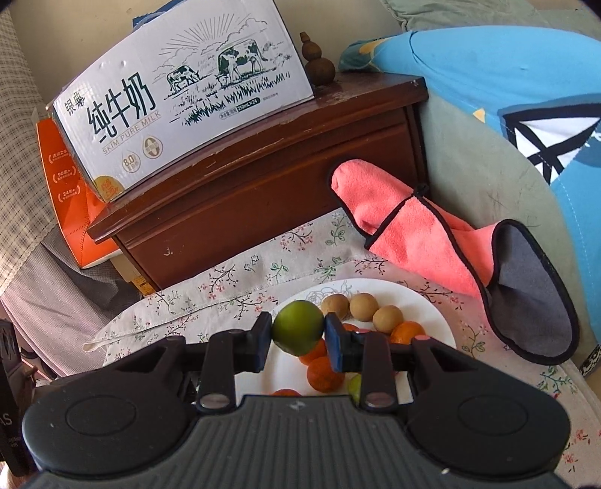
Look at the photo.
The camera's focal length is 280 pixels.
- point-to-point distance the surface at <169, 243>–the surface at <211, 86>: 218 mm
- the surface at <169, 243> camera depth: 362 mm
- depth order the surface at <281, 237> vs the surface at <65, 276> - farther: the surface at <65, 276>
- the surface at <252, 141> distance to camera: 285 mm
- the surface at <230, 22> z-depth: 250 mm
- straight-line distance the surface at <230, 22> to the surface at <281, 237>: 291 mm
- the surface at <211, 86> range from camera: 295 mm
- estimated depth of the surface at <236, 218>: 356 mm
